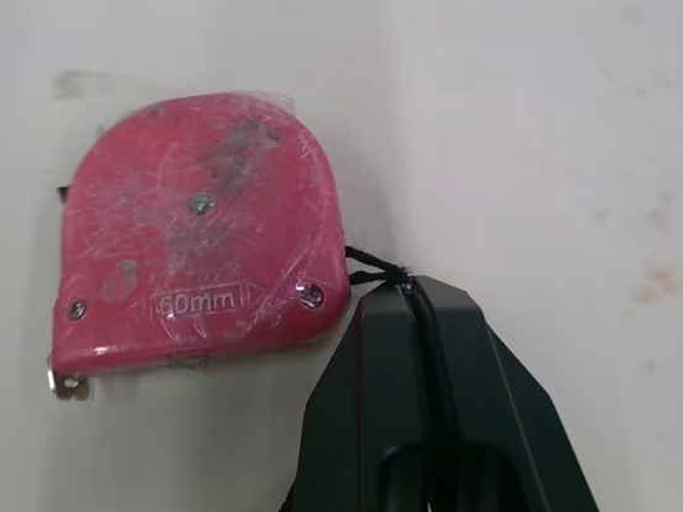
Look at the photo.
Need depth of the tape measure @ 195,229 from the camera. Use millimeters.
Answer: 91 mm
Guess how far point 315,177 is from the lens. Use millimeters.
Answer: 95 mm
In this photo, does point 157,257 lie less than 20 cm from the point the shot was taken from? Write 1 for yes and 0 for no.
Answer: 1
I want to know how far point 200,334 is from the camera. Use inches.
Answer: 3.3 in
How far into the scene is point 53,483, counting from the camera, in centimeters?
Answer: 9.5 cm
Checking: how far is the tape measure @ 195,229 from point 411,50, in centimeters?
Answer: 8.0 cm
